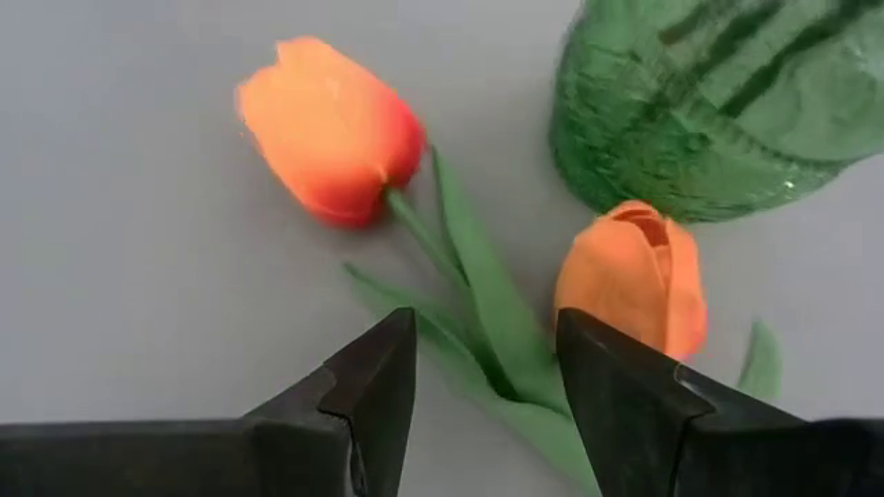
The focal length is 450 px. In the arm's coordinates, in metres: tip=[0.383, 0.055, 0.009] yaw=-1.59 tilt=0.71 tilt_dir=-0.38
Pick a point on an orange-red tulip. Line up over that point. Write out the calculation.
Orange-red tulip: pixel (333, 124)
Spot straight below the gripper: (466, 338)
Error right in the picture ≈ -0.040 m
Error up in the picture ≈ 0.047 m
Picture right, in the arm's axes = (cos(yaw), sin(yaw)) = (cos(-1.59), sin(-1.59)) = (-0.019, -1.000)
Picture up, in the arm's axes = (-sin(yaw), cos(yaw)) = (1.000, -0.019)
Move = error right × picture right + error up × picture up = -0.040 × (-0.019, -1.000) + 0.047 × (1.000, -0.019) = (0.048, 0.039) m
New position = tip + move = (0.383, 0.055) + (0.048, 0.039) = (0.431, 0.094) m
Distance to move = √(0.048² + 0.039²) = 0.062 m
Already lined up (within 0.02 m)? 0.062 ≥ 0.02, so no
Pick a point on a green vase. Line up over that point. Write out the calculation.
Green vase: pixel (720, 105)
Spot straight below the gripper: (466, 338)
Error right in the picture ≈ 0.026 m
Error up in the picture ≈ 0.034 m
Picture right, in the arm's axes = (cos(yaw), sin(yaw)) = (cos(-1.59), sin(-1.59)) = (-0.019, -1.000)
Picture up, in the arm's axes = (-sin(yaw), cos(yaw)) = (1.000, -0.019)
Move = error right × picture right + error up × picture up = 0.026 × (-0.019, -1.000) + 0.034 × (1.000, -0.019) = (0.034, -0.027) m
New position = tip + move = (0.383, 0.055) + (0.034, -0.027) = (0.417, 0.028) m
Distance to move = √(0.034² + (-0.027)²) = 0.043 m
Already lined up (within 0.02 m)? 0.043 ≥ 0.02, so no
